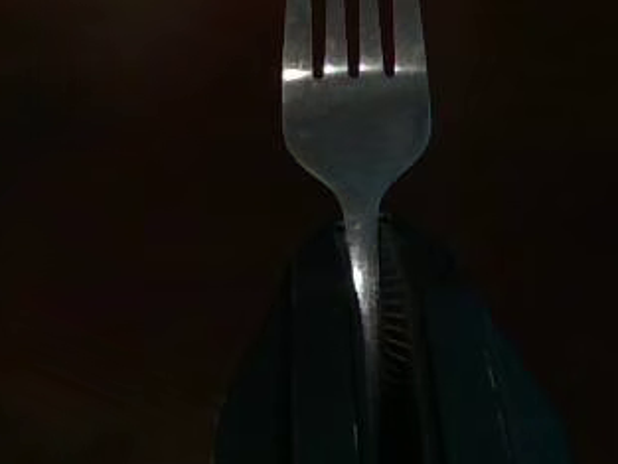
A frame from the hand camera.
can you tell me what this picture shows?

a silver fork with its handle by the dark jaws of a gripper, against a very dark brownish background.

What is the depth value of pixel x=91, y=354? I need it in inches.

about 8.1 in

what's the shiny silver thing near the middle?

it's a metal fork.

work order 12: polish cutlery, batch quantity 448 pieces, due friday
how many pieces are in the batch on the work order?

the batch is 448 pieces.

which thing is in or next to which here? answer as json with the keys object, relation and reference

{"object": "fork", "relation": "next to", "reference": "dark gripper jaws"}

